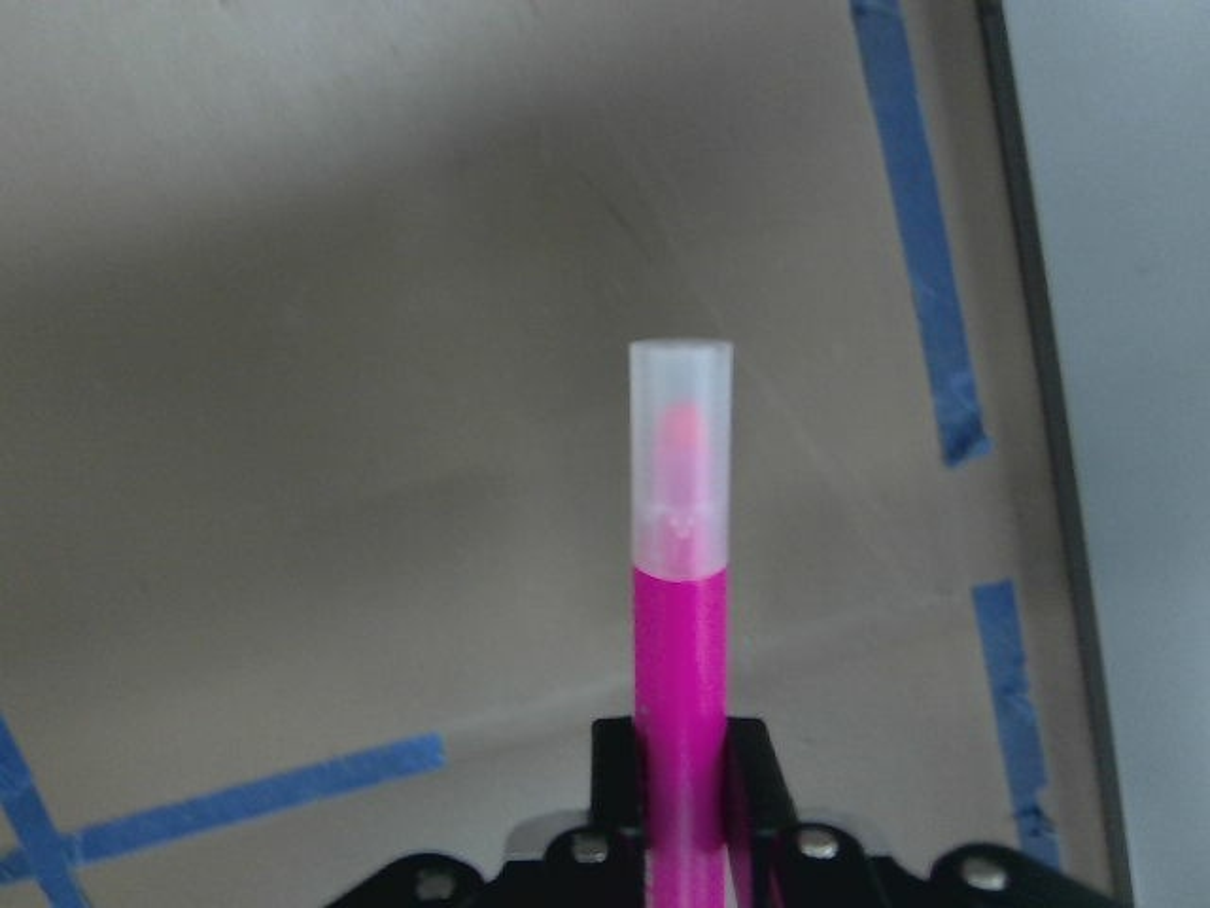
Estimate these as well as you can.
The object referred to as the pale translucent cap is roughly 0.04 meters long.
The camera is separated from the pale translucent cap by 0.14 meters.
